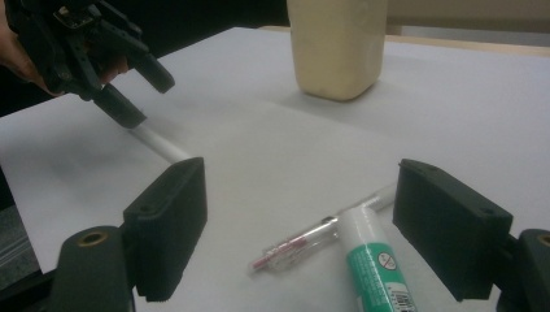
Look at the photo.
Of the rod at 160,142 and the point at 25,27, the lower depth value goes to the point at 25,27.
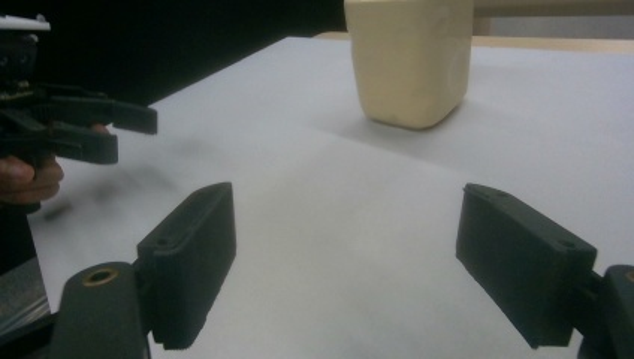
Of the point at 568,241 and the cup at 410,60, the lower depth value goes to the point at 568,241.
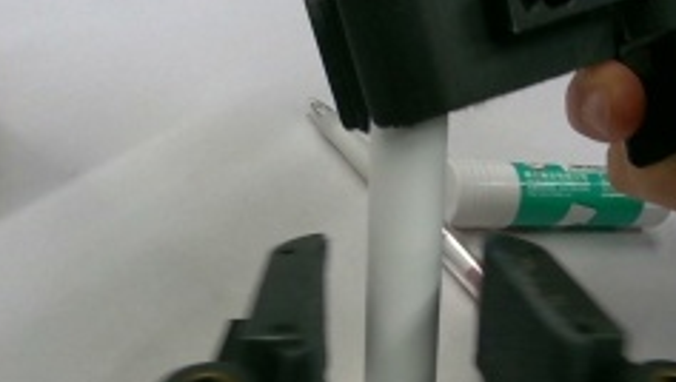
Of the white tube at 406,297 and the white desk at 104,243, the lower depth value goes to the white tube.
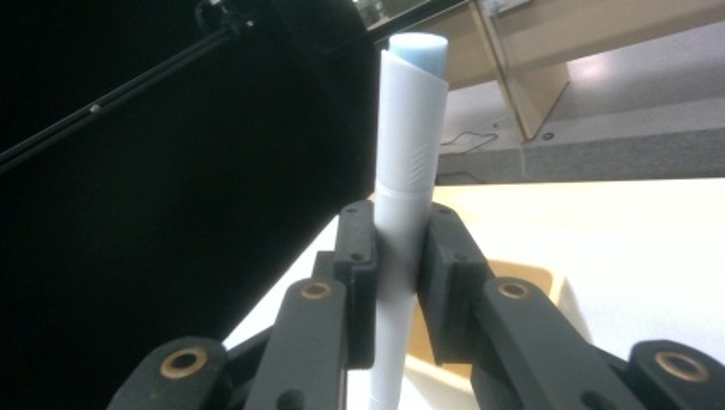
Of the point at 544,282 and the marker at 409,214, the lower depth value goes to the marker at 409,214.
